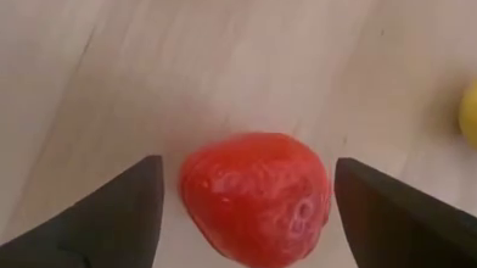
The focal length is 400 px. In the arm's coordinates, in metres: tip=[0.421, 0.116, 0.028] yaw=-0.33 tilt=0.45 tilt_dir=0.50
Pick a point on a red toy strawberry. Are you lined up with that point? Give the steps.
Red toy strawberry: at (257, 201)
Where the gripper would land: (249, 182)
Offset right in the picture ~ 0.003 m
Offset up in the picture ~ -0.004 m
Picture right, in the arm's axes = (cos(yaw), sin(yaw)) = (cos(-0.33), sin(-0.33)) = (0.946, -0.324)
Picture up, in the arm's axes = (-sin(yaw), cos(yaw)) = (0.324, 0.946)
Move = offset right * picture right + offset up * picture up = 0.003 * (0.946, -0.324) + (-0.004) * (0.324, 0.946) = (0.002, -0.005) m
Target = tip + move = (0.421, 0.116) + (0.002, -0.005) = (0.423, 0.111) m
Length of the move = sqrt(0.002**2 + (-0.005)**2) = 0.005 m
Lined up (within 0.02 m)? 0.005 < 0.02, so yes
